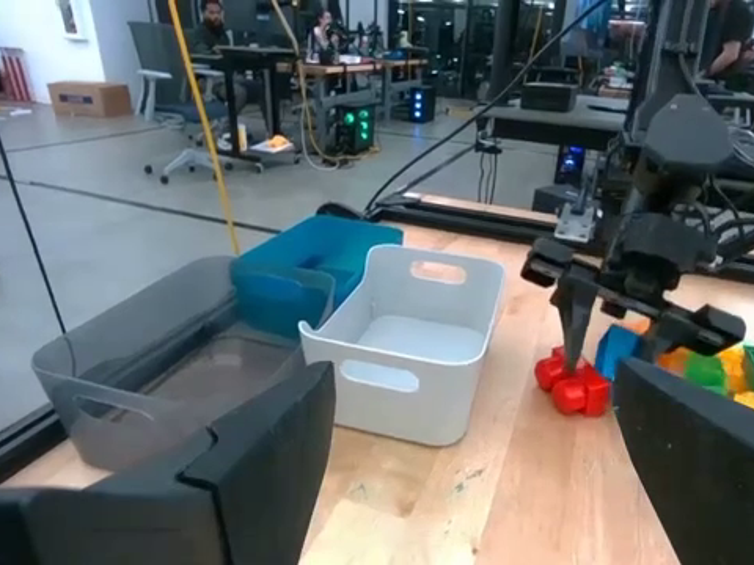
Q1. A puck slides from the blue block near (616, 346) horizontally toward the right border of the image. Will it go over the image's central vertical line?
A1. no

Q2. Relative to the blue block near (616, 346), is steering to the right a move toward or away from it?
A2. toward

